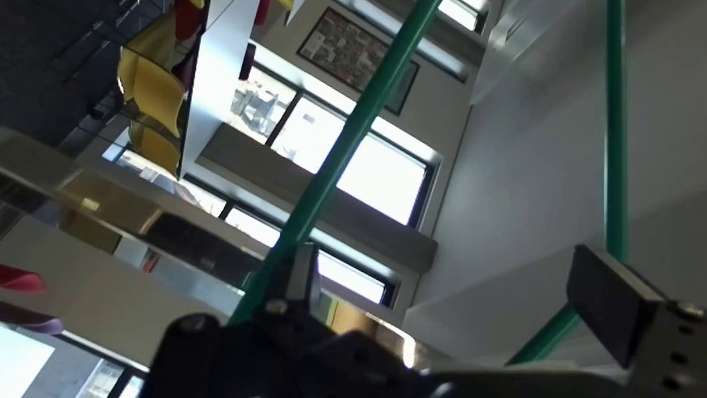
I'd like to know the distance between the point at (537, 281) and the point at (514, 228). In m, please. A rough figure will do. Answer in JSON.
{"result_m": 1.2}
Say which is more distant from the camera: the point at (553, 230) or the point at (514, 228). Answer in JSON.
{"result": "point at (514, 228)"}
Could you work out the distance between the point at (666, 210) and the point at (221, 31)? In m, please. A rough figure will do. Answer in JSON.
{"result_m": 2.1}
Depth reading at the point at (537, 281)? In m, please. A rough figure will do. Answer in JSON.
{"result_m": 1.8}
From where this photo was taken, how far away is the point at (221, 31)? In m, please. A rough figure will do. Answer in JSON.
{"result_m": 2.4}
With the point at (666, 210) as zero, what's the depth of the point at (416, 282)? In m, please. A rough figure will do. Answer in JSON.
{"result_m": 2.6}
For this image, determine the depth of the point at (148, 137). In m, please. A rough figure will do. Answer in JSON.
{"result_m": 2.8}
